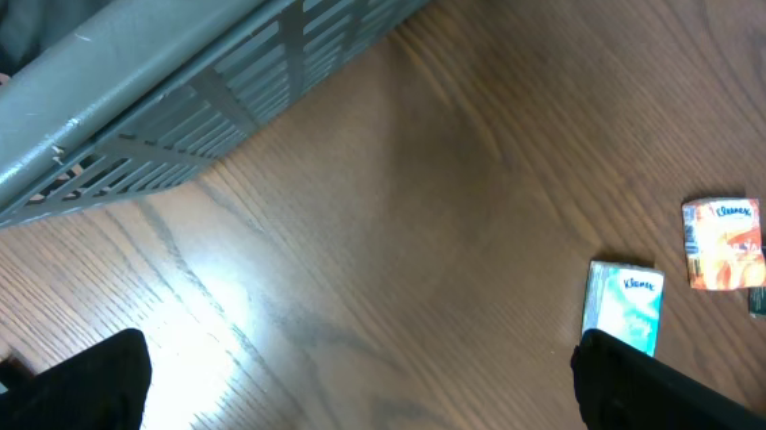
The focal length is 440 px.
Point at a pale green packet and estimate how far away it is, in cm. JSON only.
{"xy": [623, 285], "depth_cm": 34.4}
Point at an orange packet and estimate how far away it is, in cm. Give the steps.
Pixel: (723, 219)
Opposite edges: (719, 199), (730, 288)
Span in the image = √((730 − 719)² + (288 − 199)²) = 90 px
Actual span ≈ 7.3 cm
Depth = focal length × actual span ÷ span in the image = 440 × 7.3 ÷ 90 = 35.7 cm
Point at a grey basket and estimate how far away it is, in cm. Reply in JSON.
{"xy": [145, 89], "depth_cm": 11.6}
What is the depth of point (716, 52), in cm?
39.0
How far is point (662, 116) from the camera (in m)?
0.38
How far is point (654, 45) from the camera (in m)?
0.38
